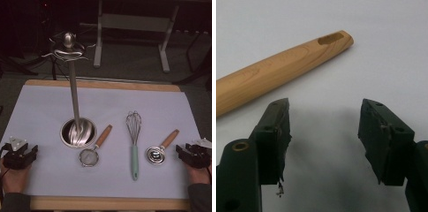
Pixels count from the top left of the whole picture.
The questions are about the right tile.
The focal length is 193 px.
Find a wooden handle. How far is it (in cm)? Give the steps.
Location: (269, 75)
Endpoints: (263, 59), (277, 87)
Size in the image = √((277 - 263)² + (87 - 59)²) = 31 px
Actual size ≈ 2.1 cm
Depth = focal length · actual size / size in the image = 193 · 2.1 / 31 = 13.1 cm
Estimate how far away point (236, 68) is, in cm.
15.3
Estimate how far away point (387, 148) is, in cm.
7.0
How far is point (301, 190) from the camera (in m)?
0.11
